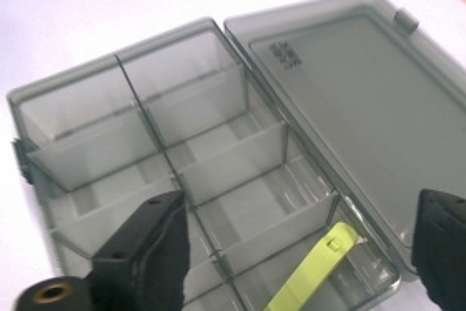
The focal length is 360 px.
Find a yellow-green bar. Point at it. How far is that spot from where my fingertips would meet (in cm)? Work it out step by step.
Where the fingertips would meet: at (297, 212), depth ≈ 11.2 cm
Yellow-green bar: at (337, 243), depth ≈ 17.1 cm
Forward = object depth − fingertip depth = 17.1 − 11.2 = 5.9 cm
Right of the fingertips ≈ 2.3 cm
Down from the fingertips ≈ 1.8 cm
Total distance = √(forward² + right² + down²) = √(5.9² + 2.3² + 1.8²) = 6.6 cm
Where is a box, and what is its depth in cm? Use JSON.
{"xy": [280, 127], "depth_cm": 19.3}
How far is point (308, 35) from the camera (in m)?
0.26
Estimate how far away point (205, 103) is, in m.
0.22
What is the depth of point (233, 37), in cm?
23.4
